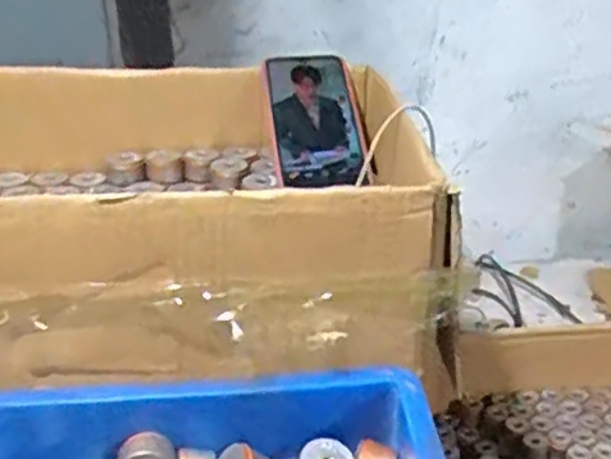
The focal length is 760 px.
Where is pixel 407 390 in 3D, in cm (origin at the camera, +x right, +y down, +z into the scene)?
(6.2, 9.8, 46.2)

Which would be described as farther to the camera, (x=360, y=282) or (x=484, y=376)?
(x=484, y=376)

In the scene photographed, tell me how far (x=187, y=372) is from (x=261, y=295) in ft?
0.224

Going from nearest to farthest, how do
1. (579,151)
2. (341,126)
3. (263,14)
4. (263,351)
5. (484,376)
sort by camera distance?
(263,351) → (341,126) → (484,376) → (263,14) → (579,151)

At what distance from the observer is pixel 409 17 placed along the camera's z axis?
1150mm

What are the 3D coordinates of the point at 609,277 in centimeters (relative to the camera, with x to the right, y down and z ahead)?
(48.3, 7.7, 119.5)

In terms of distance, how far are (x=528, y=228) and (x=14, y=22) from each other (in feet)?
3.025

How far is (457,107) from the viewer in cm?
126.6

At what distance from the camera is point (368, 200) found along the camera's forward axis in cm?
45.4

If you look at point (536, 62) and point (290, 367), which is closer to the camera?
point (290, 367)

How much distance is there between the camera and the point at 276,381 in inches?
18.80

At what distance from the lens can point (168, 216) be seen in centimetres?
44.5

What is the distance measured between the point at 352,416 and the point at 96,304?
7.05 inches

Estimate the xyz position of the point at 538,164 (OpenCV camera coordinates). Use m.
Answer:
(0.410, -0.114, 1.323)

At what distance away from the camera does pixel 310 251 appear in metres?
0.462

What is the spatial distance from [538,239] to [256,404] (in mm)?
997

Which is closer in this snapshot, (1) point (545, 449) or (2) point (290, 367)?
(2) point (290, 367)

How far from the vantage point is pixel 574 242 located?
4.492ft

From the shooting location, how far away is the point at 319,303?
47.1 cm

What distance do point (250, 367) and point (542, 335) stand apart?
0.419 meters

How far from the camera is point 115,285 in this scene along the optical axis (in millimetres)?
455

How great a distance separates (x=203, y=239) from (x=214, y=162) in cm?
25.2

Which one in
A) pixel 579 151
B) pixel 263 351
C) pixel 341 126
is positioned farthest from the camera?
pixel 579 151
